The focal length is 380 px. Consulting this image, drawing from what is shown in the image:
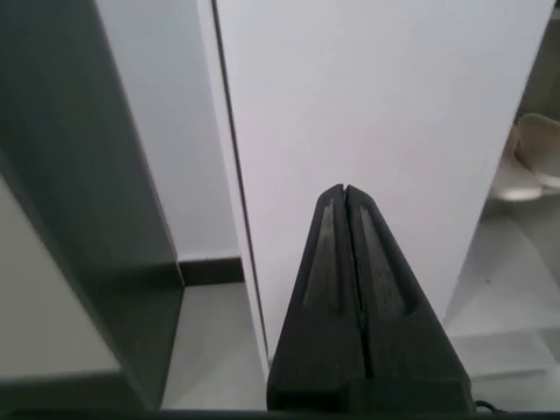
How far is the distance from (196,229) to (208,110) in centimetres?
21.0

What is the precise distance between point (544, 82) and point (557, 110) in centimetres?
4.2

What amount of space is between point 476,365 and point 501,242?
0.191m

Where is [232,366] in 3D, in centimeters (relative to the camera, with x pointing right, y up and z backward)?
(-7.1, -23.9, -58.2)

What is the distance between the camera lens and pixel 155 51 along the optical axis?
1.530 feet

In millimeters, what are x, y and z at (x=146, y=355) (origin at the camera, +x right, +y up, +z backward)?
(-174, -192, -513)

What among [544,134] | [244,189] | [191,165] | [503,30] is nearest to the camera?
[503,30]

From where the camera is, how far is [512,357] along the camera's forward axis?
523mm

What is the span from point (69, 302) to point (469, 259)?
513 millimetres

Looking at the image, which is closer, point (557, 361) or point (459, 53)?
point (459, 53)

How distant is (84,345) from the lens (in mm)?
425

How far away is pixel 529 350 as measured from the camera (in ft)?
1.723

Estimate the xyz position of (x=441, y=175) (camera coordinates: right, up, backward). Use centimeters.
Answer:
(13.5, 2.9, -30.7)

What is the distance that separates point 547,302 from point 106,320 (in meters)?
0.548

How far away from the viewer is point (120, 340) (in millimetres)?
444

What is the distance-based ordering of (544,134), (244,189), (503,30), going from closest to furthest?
(503,30) → (244,189) → (544,134)

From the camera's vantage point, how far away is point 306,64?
25.1 cm

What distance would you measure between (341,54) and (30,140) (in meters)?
0.251

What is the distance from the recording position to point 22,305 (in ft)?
1.253

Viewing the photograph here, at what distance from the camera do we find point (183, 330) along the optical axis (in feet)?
2.094

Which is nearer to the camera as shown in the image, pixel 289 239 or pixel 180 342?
pixel 289 239

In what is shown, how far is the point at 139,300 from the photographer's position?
1.655 ft
